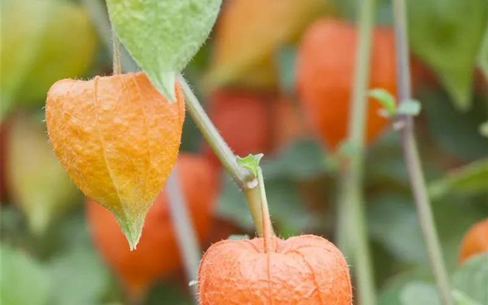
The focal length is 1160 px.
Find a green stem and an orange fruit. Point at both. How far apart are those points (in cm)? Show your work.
Green stem: pixel (226, 155), depth ~ 38.0 cm
Orange fruit: pixel (116, 141), depth ~ 34.6 cm
Gap across the image ~ 3.2 cm
Depth gap = 38.0 - 34.6 = 3.4 cm
Straight-line distance = sqrt(gap across the image**2 + depth gap**2) = sqrt(3.2**2 + 3.4**2) = 4.7 cm
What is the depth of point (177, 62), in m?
0.342
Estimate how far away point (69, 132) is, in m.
0.350
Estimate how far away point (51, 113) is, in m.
0.354
